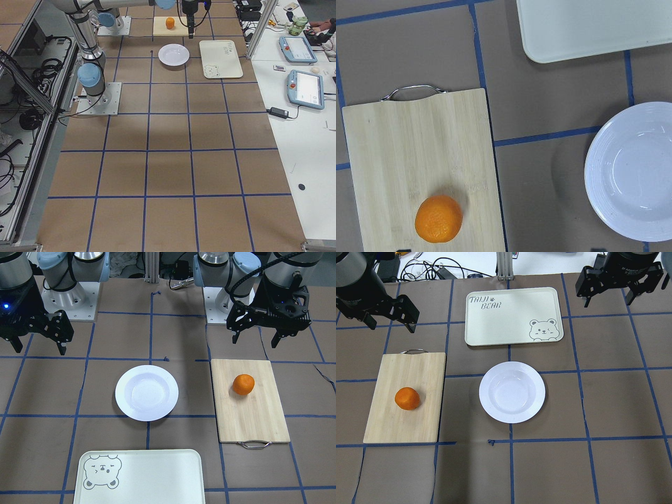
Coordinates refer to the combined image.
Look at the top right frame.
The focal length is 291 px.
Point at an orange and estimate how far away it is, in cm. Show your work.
Location: (438, 217)
Edges: (438, 195), (438, 243)
Apparent size = 243 - 195 = 48 px
Actual size ≈ 6.9 cm
Depth = focal length * actual size / apparent size = 291 * 6.9 / 48 = 41.8 cm
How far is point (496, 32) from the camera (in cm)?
48.0
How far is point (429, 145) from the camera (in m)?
0.483
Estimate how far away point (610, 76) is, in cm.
48.2
